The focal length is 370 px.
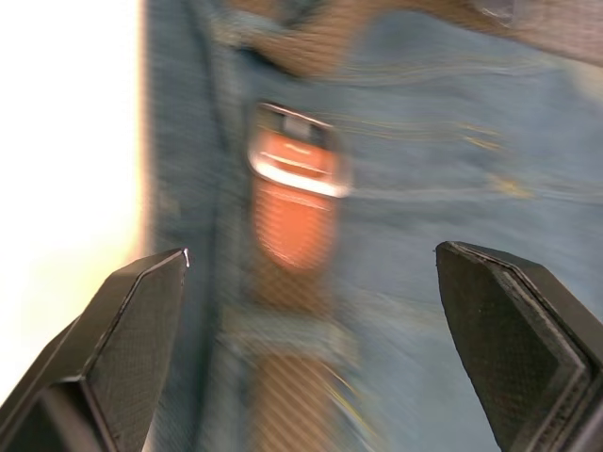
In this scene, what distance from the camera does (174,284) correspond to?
0.094 metres

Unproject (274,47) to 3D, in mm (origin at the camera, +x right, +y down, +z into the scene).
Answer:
(-11, -81, 169)

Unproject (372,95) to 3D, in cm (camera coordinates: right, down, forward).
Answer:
(3.6, -6.4, 18.4)

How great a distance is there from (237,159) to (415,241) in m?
0.092

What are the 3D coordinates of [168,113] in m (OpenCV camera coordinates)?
(-0.056, -0.048, 0.159)

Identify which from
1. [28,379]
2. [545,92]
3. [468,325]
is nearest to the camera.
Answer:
[28,379]

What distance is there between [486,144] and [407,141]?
0.053m

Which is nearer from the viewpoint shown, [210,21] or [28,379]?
[28,379]

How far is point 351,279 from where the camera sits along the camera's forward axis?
0.163 meters

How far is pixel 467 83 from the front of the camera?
20.9 cm

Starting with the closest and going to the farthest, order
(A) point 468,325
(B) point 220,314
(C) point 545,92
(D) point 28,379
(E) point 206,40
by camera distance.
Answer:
(D) point 28,379, (A) point 468,325, (B) point 220,314, (E) point 206,40, (C) point 545,92

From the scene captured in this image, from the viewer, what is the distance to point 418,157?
0.619ft

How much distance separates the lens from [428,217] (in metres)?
0.185

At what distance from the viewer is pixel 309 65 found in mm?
175

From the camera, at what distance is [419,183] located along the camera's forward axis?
0.612ft

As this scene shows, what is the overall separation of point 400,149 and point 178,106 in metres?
0.107

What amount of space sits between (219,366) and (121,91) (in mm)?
120

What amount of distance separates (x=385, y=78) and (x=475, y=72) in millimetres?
64

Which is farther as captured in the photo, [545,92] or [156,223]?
[545,92]

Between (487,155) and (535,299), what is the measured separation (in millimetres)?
161

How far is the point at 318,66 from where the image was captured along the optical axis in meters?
0.177

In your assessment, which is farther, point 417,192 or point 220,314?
point 417,192

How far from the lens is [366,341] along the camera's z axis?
6.25 inches
